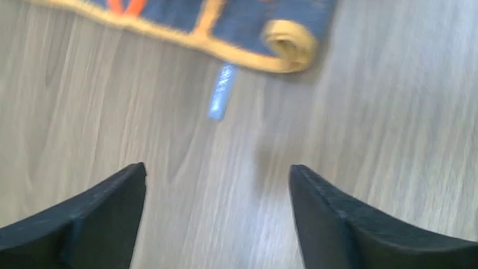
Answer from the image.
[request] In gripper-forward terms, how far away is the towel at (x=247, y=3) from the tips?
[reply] 0.168m
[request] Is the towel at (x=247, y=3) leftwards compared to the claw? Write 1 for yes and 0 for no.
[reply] 0
